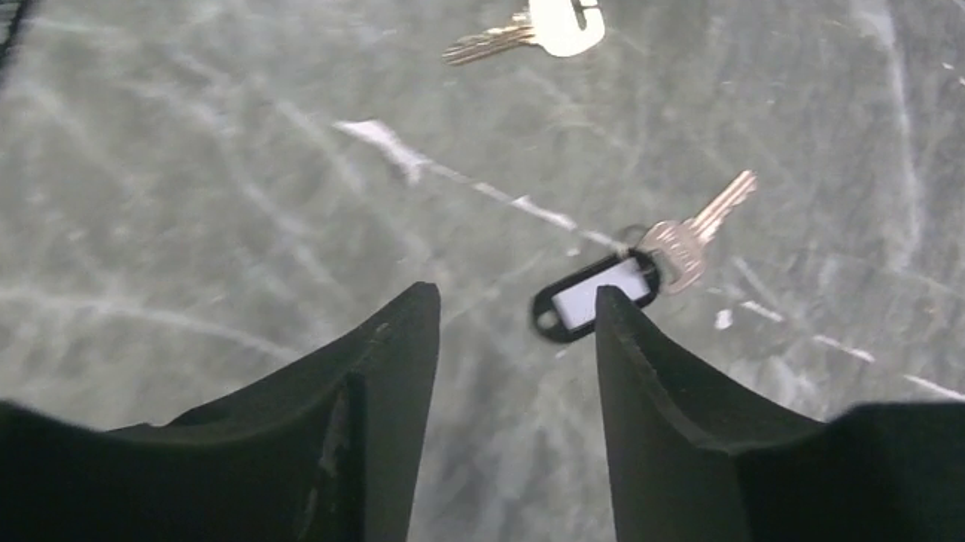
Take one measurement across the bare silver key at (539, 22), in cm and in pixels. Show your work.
Actual span ≈ 4.9 cm
Edges: (459, 39), (599, 11)
Apparent span = sqrt((599 - 459)^2 + (39 - 11)^2) = 143 px
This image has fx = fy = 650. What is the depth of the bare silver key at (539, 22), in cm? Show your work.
Depth = focal length * actual span / apparent span = 650 * 4.9 / 143 = 22.3 cm
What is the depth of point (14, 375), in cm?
21.3
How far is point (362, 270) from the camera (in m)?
0.22
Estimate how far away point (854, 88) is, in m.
0.23
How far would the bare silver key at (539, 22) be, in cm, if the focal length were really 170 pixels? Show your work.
Depth = focal length * actual span / apparent span = 170 * 4.9 / 143 = 5.8 cm
